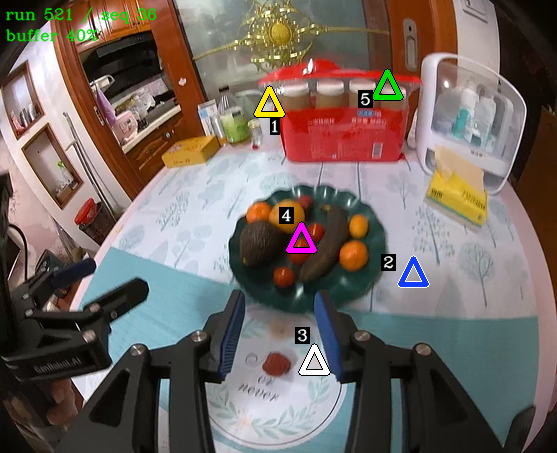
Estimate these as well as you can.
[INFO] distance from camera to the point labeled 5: 30.0 cm
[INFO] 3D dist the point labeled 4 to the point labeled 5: 35.9 cm
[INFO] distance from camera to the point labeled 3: 23.1 cm
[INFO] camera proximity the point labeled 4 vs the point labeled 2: The point labeled 2
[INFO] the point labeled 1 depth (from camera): 47.3 cm
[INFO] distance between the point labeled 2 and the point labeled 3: 19.1 cm
